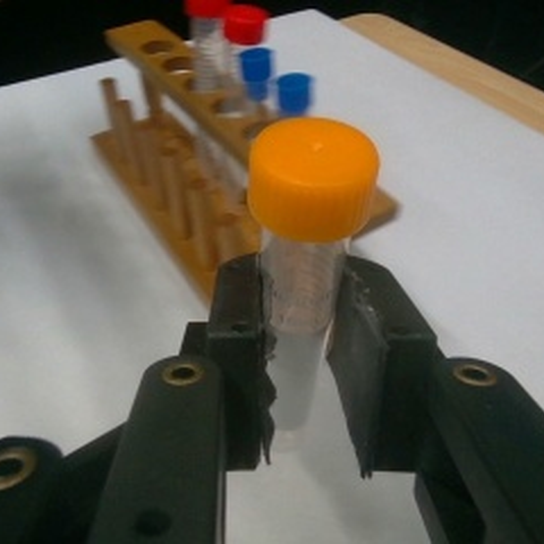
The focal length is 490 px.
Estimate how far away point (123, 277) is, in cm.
29.3
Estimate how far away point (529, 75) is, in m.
1.35
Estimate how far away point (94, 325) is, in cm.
26.9
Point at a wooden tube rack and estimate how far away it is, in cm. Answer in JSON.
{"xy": [200, 216], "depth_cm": 24.7}
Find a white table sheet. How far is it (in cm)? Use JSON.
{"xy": [5, 302], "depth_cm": 28.1}
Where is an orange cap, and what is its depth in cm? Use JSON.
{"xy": [313, 159], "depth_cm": 6.3}
